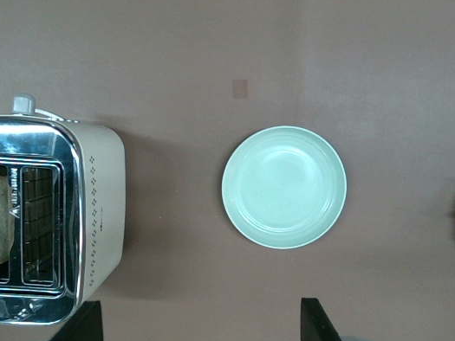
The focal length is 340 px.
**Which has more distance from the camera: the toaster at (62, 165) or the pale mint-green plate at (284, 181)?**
I think the pale mint-green plate.

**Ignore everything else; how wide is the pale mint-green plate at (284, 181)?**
The pale mint-green plate at (284, 181): about 199 millimeters.

